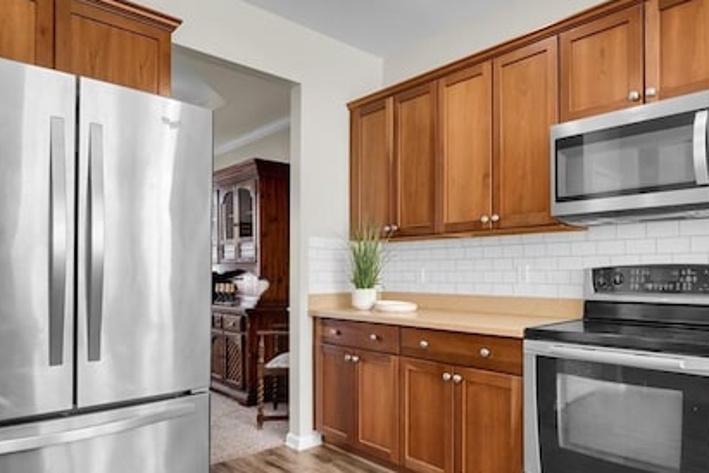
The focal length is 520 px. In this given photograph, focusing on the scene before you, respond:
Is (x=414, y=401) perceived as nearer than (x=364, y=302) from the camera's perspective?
Yes

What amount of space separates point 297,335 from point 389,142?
1.44 meters

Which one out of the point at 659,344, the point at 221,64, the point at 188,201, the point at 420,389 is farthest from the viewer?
the point at 221,64

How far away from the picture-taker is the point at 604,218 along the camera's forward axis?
232 cm

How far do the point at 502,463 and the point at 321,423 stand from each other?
146 centimetres

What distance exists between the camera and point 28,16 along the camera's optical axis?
2274 mm

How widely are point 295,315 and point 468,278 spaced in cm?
120

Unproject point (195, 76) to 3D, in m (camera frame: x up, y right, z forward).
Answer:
(1.31, -1.29, 4.56)

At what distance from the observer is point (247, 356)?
16.2 feet

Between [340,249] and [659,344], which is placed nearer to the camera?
[659,344]

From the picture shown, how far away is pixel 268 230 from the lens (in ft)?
17.4

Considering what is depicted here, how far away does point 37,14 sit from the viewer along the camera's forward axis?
90.2 inches

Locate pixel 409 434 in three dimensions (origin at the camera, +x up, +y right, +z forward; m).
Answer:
(-1.09, 0.31, 2.79)

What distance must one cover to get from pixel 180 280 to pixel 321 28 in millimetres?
2293

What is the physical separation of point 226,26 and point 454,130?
4.91ft

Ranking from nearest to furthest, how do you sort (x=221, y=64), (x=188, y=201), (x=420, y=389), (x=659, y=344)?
1. (x=659, y=344)
2. (x=188, y=201)
3. (x=420, y=389)
4. (x=221, y=64)

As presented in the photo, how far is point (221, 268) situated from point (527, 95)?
13.6 ft

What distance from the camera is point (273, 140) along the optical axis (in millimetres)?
6116

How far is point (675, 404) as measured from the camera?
5.63ft

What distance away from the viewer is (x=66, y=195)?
6.04 ft

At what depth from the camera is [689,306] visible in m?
2.19

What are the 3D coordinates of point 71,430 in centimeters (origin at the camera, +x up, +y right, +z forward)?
(-65, -94, 179)

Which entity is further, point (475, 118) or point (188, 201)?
point (475, 118)
